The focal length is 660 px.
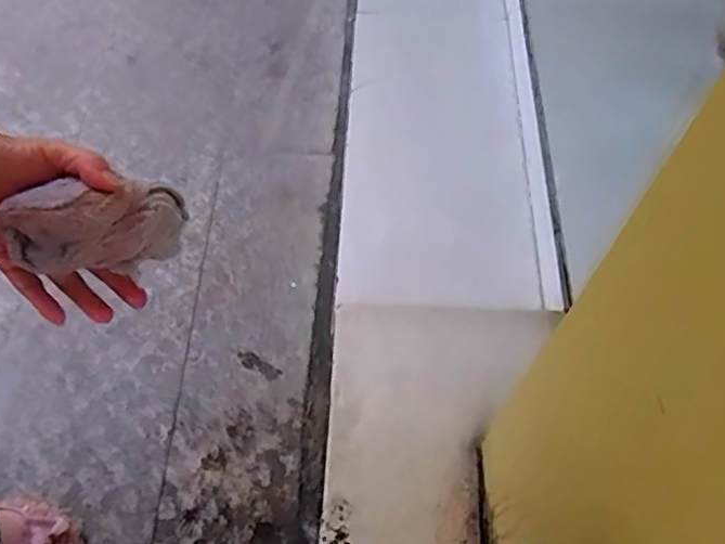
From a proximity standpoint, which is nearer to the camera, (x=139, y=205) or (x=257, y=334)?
(x=139, y=205)

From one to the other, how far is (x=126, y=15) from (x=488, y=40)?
86.5cm

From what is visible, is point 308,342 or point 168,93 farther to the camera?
point 168,93

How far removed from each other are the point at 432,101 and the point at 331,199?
438 millimetres

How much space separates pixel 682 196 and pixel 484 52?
103.5cm

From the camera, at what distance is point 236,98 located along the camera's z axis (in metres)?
1.450

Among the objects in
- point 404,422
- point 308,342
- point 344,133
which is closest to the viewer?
point 404,422

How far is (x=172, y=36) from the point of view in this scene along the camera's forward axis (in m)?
1.547

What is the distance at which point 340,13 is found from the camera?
63.49 inches

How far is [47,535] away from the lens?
89.1 centimetres

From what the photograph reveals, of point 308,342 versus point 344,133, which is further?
point 344,133

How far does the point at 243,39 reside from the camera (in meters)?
1.642

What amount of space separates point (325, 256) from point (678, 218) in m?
0.752

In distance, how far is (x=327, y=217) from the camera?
1.261 meters

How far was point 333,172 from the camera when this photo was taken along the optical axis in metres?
1.344

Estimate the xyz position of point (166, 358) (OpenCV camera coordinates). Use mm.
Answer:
(-326, 143, 1103)

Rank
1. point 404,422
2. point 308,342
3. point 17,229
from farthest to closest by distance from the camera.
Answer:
point 308,342, point 404,422, point 17,229

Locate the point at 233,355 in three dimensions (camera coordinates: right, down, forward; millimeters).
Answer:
(-216, 141, 1107)

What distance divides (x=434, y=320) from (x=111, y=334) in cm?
55.6

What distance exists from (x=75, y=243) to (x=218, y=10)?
56.49 inches

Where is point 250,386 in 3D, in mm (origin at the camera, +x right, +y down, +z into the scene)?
(-182, 187, 1080)

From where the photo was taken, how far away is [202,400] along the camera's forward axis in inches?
41.85

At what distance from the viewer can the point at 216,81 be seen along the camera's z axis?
1482 millimetres
